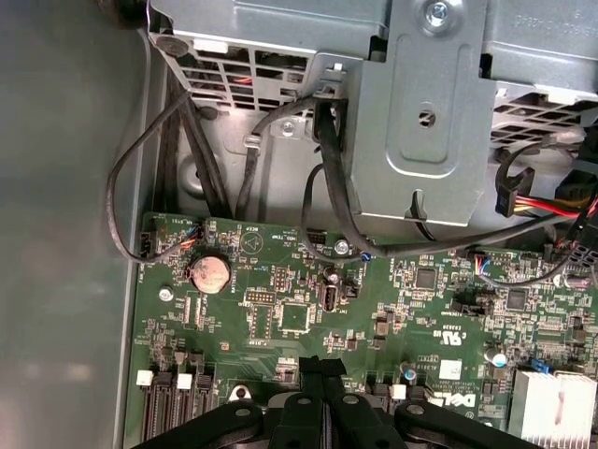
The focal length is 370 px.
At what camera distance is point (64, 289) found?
0.440ft

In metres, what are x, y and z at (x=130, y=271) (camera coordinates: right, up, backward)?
(-0.090, -0.023, -0.196)

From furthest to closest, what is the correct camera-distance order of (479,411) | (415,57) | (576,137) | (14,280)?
(479,411), (576,137), (415,57), (14,280)

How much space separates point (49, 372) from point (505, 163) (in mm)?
228

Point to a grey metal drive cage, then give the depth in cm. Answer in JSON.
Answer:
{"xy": [420, 112], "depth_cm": 12.7}

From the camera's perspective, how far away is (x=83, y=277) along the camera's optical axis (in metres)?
0.147

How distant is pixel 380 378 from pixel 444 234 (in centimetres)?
9.5

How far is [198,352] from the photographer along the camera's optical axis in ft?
0.677

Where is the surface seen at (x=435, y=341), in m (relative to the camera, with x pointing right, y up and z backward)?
(0.081, -0.067, -0.218)

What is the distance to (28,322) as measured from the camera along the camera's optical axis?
0.114 meters

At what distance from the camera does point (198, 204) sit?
0.722 feet

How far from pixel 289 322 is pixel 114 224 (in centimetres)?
10.5

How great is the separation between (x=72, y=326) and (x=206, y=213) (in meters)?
0.097

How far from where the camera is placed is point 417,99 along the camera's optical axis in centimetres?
12.7

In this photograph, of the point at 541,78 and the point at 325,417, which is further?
the point at 541,78

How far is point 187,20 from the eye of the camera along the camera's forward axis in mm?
121

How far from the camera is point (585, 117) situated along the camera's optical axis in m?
0.153

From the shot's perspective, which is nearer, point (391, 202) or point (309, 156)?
point (391, 202)
